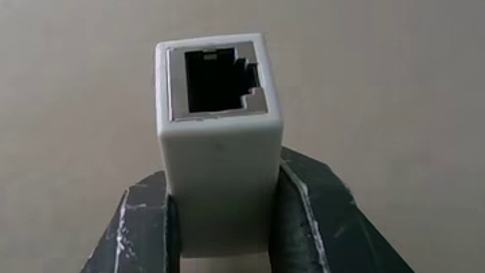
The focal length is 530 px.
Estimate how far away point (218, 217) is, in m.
0.09
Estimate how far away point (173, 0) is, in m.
0.18
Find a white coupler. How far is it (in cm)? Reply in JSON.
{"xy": [215, 131], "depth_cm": 7.7}
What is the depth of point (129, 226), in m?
0.07
